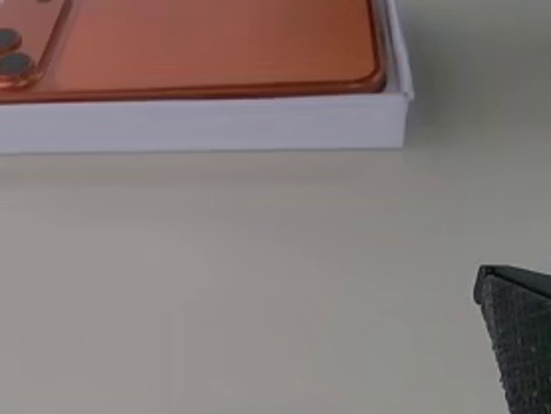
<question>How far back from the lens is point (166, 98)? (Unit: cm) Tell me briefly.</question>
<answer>Seen from the camera, point (166, 98) lies at a depth of 26 cm.</answer>
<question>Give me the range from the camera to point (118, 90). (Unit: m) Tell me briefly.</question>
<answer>From the lens, point (118, 90) is about 0.26 m away.</answer>
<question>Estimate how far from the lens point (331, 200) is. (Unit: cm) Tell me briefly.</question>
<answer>The estimated depth of point (331, 200) from the camera is 25 cm.</answer>
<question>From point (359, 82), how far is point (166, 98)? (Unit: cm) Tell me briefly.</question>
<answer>The real-world distance between point (359, 82) and point (166, 98) is approximately 6 cm.</answer>
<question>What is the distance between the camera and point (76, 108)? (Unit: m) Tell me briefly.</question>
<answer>The camera sees point (76, 108) at a depth of 0.26 m.</answer>
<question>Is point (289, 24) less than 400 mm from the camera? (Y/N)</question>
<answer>Y</answer>
